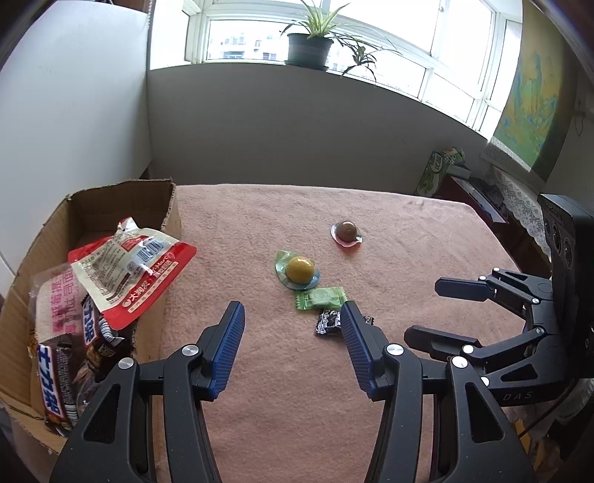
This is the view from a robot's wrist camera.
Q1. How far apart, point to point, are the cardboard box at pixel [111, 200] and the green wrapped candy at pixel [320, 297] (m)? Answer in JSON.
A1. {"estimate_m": 0.260}

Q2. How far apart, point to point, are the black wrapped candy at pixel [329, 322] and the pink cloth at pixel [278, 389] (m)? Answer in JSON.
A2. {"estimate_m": 0.073}

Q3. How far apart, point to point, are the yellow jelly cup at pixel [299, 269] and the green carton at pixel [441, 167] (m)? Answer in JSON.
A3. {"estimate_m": 0.909}

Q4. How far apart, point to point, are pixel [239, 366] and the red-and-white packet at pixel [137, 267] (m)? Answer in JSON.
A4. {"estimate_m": 0.102}

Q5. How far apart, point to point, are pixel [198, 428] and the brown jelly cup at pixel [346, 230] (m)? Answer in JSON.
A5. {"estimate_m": 0.254}

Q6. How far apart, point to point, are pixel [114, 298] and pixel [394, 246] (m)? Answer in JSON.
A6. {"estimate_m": 0.306}

